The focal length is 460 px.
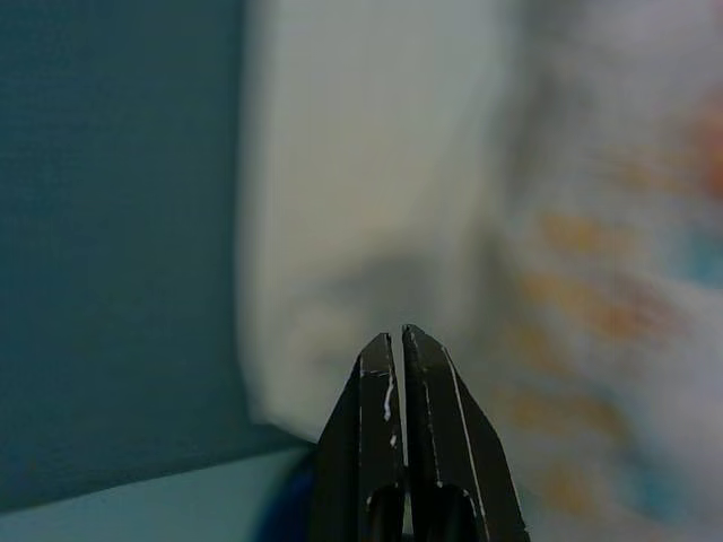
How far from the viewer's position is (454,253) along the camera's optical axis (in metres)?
0.284

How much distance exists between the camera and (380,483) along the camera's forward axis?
0.067 meters

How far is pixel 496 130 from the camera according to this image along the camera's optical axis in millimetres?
283

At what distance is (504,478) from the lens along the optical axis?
7.0 centimetres

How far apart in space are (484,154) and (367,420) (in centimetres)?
24.1

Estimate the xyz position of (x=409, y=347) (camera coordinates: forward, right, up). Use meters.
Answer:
(0.098, 0.010, -0.016)

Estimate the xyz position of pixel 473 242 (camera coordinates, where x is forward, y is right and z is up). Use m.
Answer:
(0.278, 0.067, 0.018)

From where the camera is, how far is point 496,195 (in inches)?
10.84

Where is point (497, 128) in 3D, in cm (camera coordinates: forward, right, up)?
(28.2, 8.3, 8.9)

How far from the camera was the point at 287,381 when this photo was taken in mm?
339

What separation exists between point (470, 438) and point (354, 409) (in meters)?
0.020

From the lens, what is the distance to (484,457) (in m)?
0.072

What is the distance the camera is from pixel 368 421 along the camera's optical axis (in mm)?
77

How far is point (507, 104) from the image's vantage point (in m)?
0.282

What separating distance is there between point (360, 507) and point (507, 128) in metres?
0.261
